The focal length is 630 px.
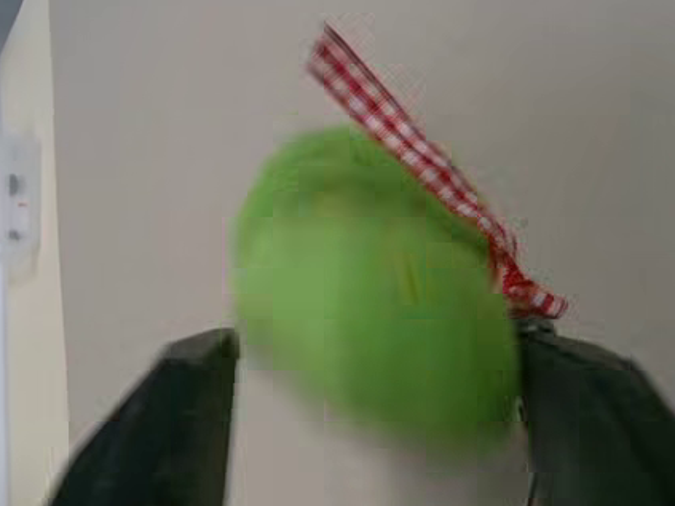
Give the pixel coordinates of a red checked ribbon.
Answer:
(430, 166)

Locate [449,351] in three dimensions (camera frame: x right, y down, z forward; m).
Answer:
(0.016, 0.014, 0.090)

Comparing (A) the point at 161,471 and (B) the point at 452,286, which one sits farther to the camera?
(B) the point at 452,286

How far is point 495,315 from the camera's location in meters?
0.10

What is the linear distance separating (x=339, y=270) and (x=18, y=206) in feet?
2.11

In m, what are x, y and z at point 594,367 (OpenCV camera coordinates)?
(0.033, 0.015, 0.079)

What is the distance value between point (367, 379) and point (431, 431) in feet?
0.04

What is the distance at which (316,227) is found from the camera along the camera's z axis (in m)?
0.10

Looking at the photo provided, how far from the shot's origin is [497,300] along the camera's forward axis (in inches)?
3.90

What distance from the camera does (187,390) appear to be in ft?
0.25

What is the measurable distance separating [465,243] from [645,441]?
44mm

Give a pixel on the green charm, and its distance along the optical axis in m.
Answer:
[372,308], 0.091 m

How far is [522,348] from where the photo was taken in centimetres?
9.7

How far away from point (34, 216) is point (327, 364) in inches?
22.51

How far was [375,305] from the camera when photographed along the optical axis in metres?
0.09

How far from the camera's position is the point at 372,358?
0.294ft

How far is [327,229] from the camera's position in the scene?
9.9 cm
